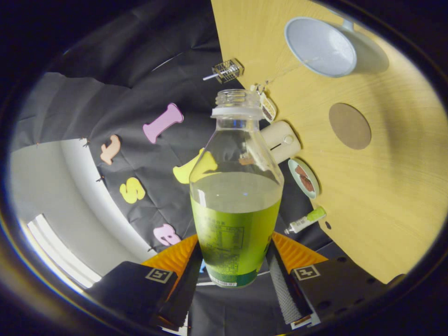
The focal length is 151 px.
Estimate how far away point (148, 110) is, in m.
0.759
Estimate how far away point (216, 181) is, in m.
0.073
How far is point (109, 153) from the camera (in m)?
0.842
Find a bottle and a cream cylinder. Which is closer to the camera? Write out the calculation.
Bottle: at (235, 196), depth ≈ 7.1 cm
Cream cylinder: at (282, 140), depth ≈ 41.4 cm
Comparison: 7.1 < 41.4
Closer: bottle
